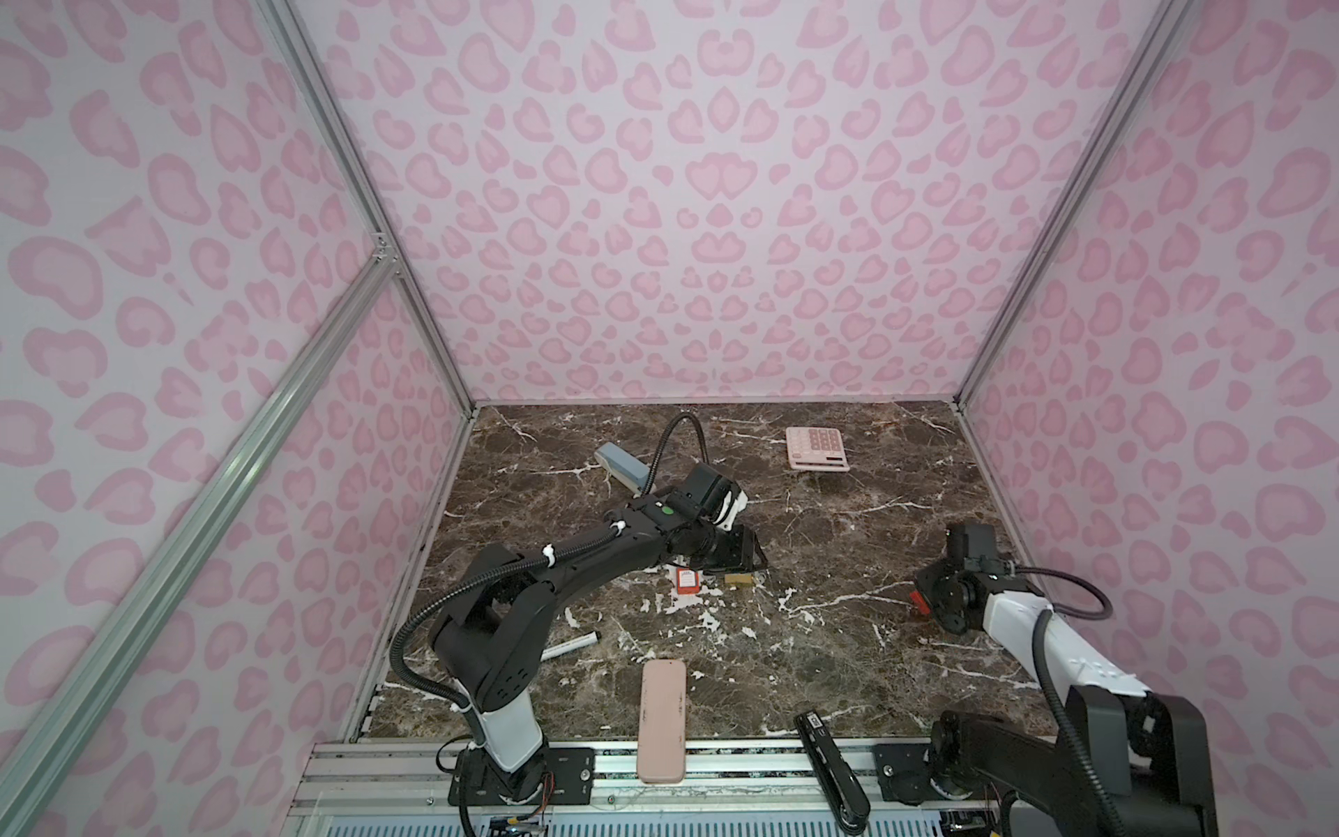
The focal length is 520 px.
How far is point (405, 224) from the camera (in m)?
0.937
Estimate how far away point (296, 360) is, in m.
0.745
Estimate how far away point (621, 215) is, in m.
0.936
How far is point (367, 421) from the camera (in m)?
0.913
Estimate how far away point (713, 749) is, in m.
0.777
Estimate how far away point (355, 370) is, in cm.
88.8
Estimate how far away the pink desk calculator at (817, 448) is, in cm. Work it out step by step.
True size ~ 12.6 cm
Edges: (788, 446), (846, 451)
Size in pixels = sqrt((846 - 788)**2 + (451 - 446)**2) = 58 px
Depth = focal length * true size / size in pixels = 520 * 12.6 / 58 = 113.0 cm
